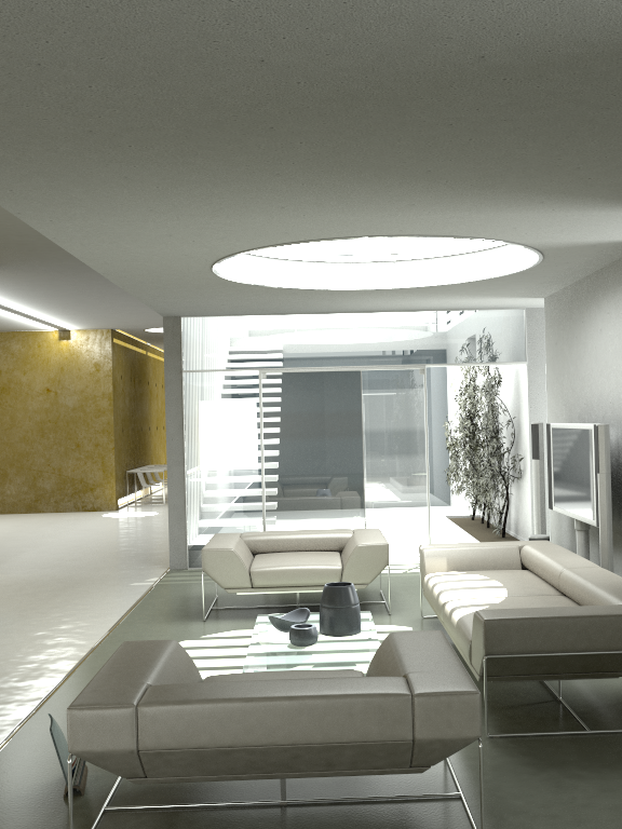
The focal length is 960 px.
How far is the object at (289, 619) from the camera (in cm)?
617.3
